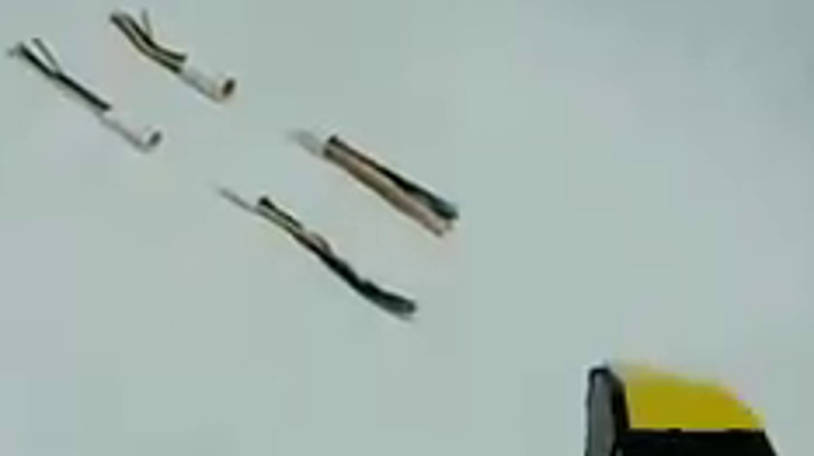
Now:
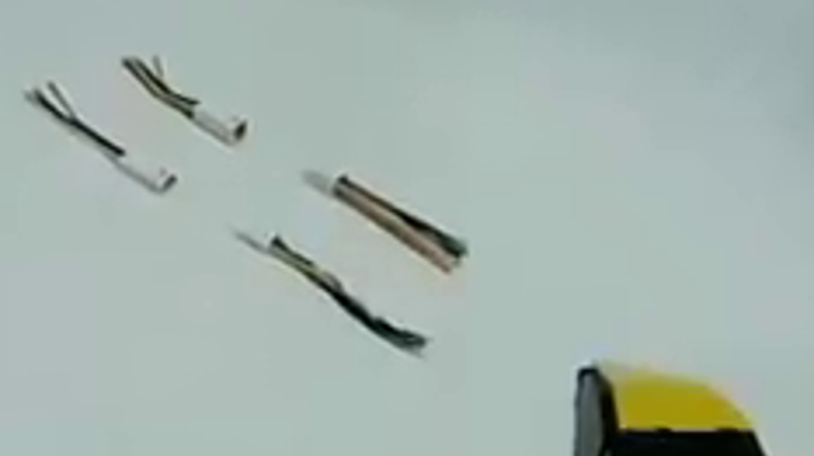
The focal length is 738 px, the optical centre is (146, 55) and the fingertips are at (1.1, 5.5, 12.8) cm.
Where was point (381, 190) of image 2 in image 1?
[371, 152]
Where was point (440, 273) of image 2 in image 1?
[431, 236]
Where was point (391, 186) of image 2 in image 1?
[381, 148]
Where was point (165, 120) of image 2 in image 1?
[152, 75]
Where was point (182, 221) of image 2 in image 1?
[169, 179]
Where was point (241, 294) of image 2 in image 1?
[228, 255]
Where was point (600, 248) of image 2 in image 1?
[591, 220]
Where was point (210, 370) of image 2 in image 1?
[196, 332]
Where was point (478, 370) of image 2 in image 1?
[469, 336]
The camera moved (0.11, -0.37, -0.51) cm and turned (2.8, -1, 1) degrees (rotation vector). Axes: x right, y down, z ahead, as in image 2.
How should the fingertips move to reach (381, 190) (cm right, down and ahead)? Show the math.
Match in image 1: (371, 152)
Lens distortion: small
Corrected for the turn = (371, 152) rotated by (-2.8, 1, -1) degrees = (389, 185)
Shift in x = 389 - 381 = 8 px, too small to triangulate
Depth: about 33.2 cm
Right of the camera: about 11.1 cm
Down from the camera: about 6.4 cm
From the fingertips = (right, down, depth) - fingertips = (11.1, 6.4, 33.2) - (1.1, 5.5, 12.8) = (10.0, 0.9, 20.4) cm
Between the fingers? no
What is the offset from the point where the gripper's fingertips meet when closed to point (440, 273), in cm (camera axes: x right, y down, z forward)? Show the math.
Match in image 1: (431, 236)
Lens distortion: too large to triangulate
Depth: about 28.7 cm
Right of the camera: about 12.5 cm
Down from the camera: about 9.3 cm
From the fingertips = (right, down, depth) - fingertips = (12.5, 9.3, 28.7) - (1.1, 5.5, 12.8) = (11.4, 3.8, 15.9) cm
Between the fingers? no
